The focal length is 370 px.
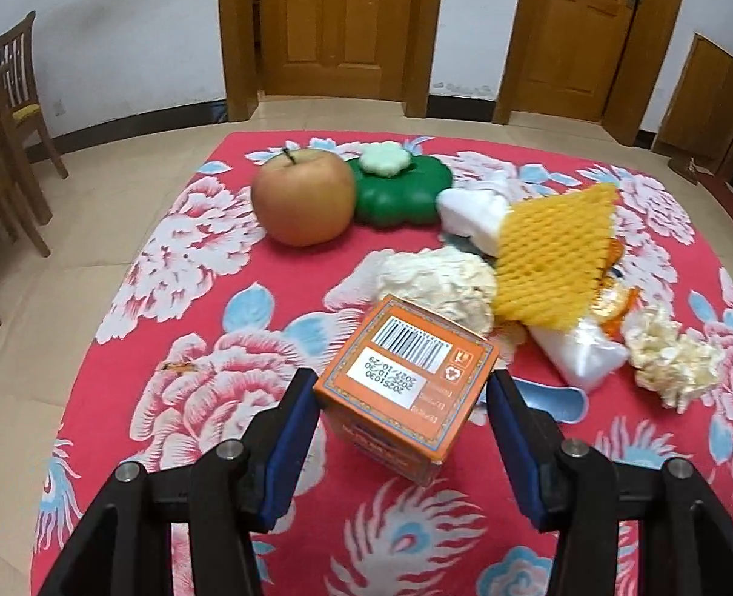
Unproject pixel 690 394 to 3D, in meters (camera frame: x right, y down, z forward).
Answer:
(0.175, 0.057, 0.142)

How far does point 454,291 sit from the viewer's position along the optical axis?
0.582ft

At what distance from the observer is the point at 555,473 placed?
68mm

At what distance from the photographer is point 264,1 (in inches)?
56.10

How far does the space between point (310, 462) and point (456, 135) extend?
5.525 ft

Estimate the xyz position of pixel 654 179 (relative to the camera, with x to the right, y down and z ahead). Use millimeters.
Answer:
(374, -154, 362)

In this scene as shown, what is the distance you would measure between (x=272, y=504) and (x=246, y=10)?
76.25 inches

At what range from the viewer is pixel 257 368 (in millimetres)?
195

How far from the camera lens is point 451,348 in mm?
113

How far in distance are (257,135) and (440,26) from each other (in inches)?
57.11

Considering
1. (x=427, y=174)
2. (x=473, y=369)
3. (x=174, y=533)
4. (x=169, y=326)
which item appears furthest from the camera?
(x=427, y=174)

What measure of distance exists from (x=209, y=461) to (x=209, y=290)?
0.17 metres

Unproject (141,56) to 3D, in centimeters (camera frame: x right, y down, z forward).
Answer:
(-114.2, -113.3, 128.1)

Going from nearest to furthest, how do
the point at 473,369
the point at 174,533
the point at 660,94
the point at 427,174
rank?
1. the point at 473,369
2. the point at 174,533
3. the point at 427,174
4. the point at 660,94

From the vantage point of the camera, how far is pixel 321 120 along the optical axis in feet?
5.33

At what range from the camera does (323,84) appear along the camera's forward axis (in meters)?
1.77

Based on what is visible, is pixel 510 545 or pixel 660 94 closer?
pixel 510 545

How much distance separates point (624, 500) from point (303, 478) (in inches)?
5.37

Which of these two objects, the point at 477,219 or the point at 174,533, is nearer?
the point at 174,533

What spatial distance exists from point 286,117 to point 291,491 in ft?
6.11

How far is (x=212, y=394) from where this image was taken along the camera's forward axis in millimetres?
183

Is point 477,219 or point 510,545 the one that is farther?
point 477,219

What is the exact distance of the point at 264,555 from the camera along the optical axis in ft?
0.43
